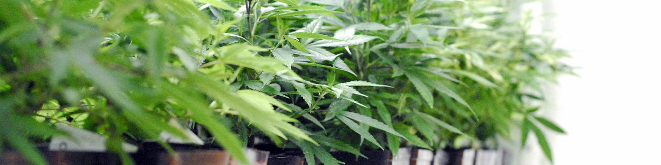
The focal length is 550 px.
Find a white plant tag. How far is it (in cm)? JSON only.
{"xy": [82, 141], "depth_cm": 44.0}
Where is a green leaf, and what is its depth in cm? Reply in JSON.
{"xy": [249, 109], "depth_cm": 38.1}
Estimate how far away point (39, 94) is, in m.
0.40
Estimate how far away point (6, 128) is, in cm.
35.6
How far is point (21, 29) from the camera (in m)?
0.35
